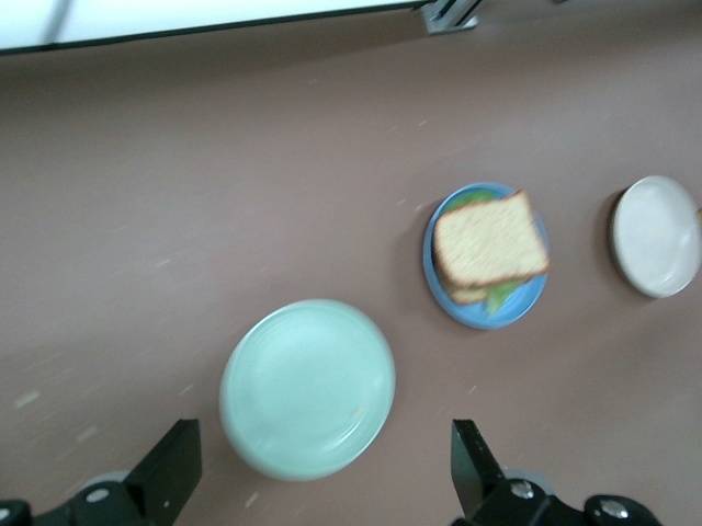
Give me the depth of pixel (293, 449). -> approx. 19.5 inches
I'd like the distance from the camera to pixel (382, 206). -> approx. 22.5 inches
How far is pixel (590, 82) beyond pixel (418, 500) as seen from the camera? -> approx. 6.5 inches
